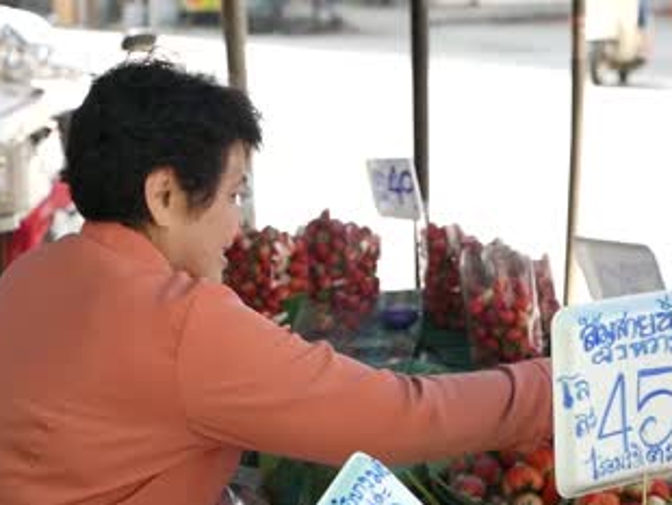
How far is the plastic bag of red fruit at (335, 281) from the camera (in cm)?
262.3
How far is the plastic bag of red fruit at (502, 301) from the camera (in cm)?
234.6
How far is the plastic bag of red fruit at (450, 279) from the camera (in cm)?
263.1
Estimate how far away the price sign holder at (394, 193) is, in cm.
273.8
